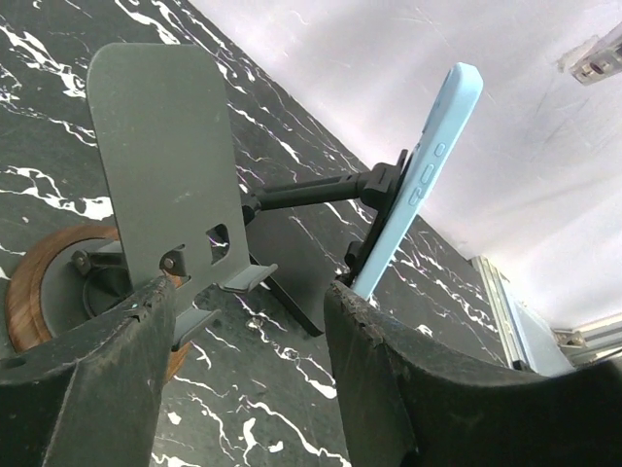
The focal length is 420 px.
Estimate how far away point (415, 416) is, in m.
0.065
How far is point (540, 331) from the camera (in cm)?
72.7
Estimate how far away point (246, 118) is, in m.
0.411
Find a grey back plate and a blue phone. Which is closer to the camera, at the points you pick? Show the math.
Grey back plate: pixel (156, 97), depth ≈ 14.2 cm
Blue phone: pixel (460, 91), depth ≈ 20.3 cm
Compare the depths: 14.2 < 20.3
Answer: grey back plate
